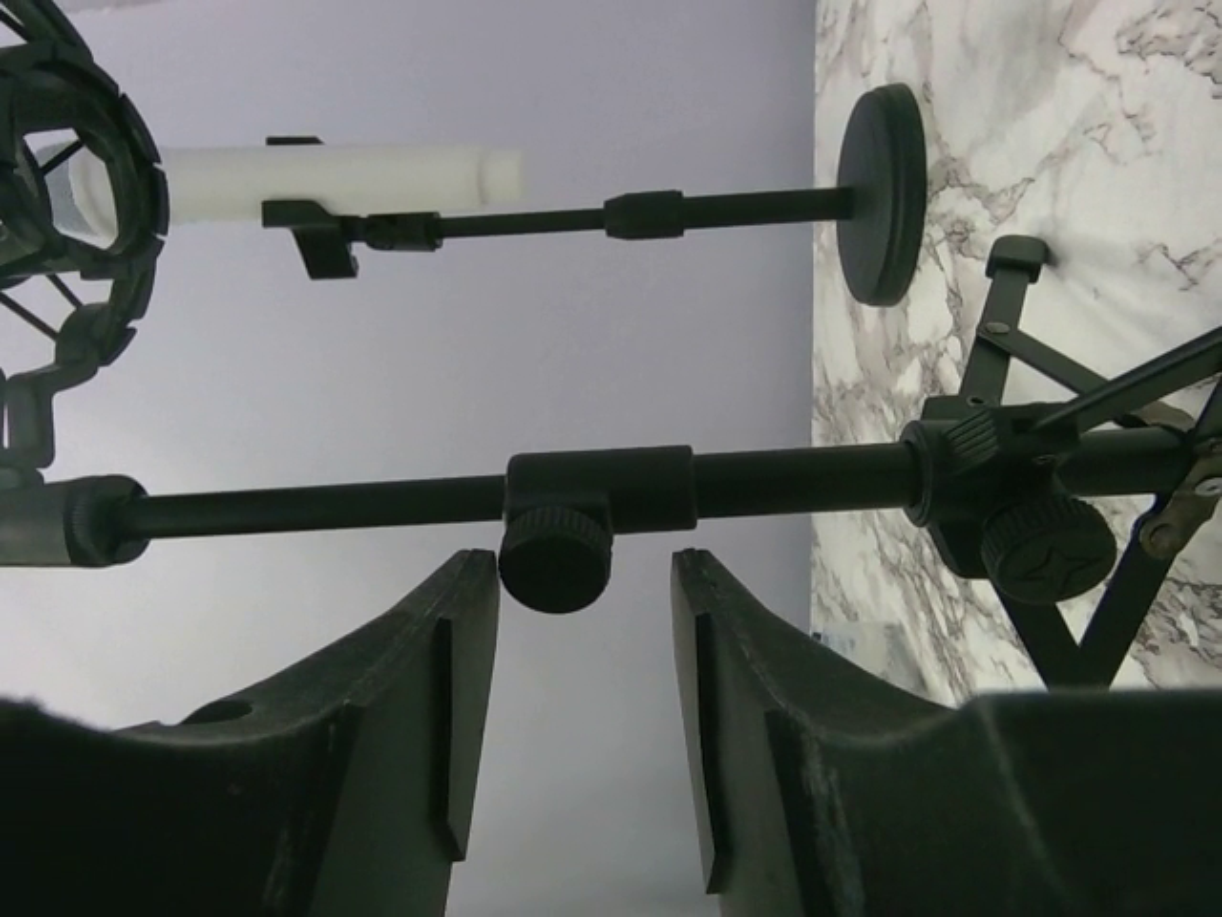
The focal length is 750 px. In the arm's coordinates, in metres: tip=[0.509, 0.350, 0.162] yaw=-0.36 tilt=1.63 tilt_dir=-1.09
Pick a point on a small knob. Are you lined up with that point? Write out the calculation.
Small knob: at (554, 549)
Going straight down, the gripper lands at: (585, 561)
Offset right in the picture ≈ -0.008 m
Offset up in the picture ≈ -0.005 m
Picture right, in the arm's axes = (cos(yaw), sin(yaw)) = (cos(-0.36), sin(-0.36)) = (0.936, -0.352)
Picture up, in the arm's axes = (-sin(yaw), cos(yaw)) = (0.352, 0.936)
Move = offset right × picture right + offset up × picture up = -0.008 × (0.936, -0.352) + (-0.005) × (0.352, 0.936) = (-0.009, -0.002) m
New position = tip + move = (0.509, 0.350) + (-0.009, -0.002) = (0.500, 0.348) m
Distance to move = √((-0.009)² + (-0.002)²) = 0.009 m
Lined up (within 0.02 m)? 0.009 < 0.02, so yes
